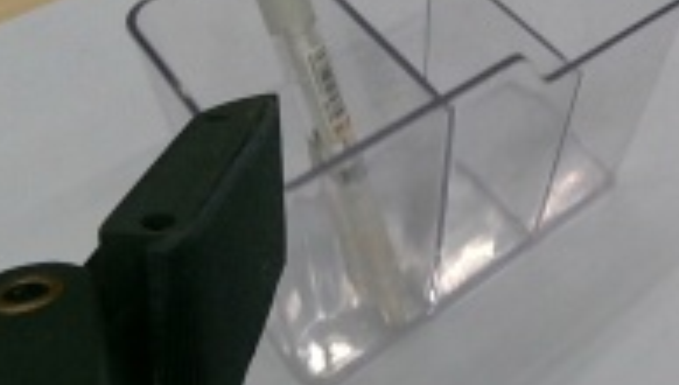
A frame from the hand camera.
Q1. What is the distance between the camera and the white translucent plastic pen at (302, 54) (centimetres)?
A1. It's roughly 17 centimetres from the lens.

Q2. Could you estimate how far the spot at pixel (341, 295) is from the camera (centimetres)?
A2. Somewhere near 19 centimetres.

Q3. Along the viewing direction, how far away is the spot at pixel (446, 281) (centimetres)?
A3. The camera is 22 centimetres from the spot at pixel (446, 281).

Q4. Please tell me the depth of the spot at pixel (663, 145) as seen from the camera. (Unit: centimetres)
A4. 26 centimetres from the camera.

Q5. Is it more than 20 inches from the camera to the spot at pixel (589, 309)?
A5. no

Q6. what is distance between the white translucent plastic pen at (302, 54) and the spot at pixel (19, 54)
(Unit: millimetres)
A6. Close to 179 millimetres.

